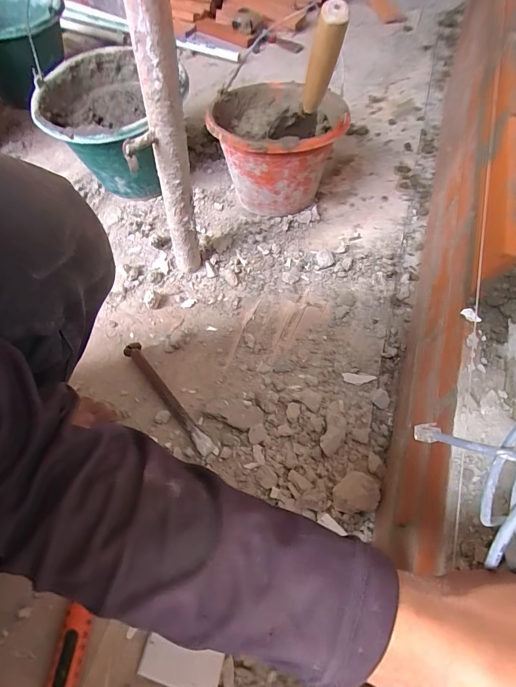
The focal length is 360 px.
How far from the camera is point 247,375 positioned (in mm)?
555

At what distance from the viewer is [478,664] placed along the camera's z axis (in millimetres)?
136

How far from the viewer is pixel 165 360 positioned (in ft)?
1.873

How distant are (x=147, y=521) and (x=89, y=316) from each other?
5.68 inches

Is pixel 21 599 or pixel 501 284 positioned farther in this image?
pixel 21 599

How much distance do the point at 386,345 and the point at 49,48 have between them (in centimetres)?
104.0

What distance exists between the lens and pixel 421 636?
0.485 feet

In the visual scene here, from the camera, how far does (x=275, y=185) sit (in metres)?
0.632

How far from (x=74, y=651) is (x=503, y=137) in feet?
2.394

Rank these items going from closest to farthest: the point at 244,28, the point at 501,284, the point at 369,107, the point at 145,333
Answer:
1. the point at 501,284
2. the point at 145,333
3. the point at 369,107
4. the point at 244,28

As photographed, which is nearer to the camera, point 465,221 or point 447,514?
point 447,514

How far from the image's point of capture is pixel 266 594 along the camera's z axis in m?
0.171

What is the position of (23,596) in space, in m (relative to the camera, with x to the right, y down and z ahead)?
(-0.270, 0.292, 0.416)

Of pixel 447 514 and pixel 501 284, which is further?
pixel 501 284

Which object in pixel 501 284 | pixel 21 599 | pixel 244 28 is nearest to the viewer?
pixel 501 284

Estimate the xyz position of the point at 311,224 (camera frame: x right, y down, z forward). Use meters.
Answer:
(0.104, -0.232, 0.703)

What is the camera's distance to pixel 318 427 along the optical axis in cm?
50.4

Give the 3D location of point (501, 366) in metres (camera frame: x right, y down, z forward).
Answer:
(0.229, 0.022, 0.340)

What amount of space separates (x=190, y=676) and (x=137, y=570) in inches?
11.52

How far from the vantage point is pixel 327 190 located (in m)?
0.759

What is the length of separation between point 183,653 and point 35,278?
1.355 feet

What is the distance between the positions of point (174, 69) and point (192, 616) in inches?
18.85

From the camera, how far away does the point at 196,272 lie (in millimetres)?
653
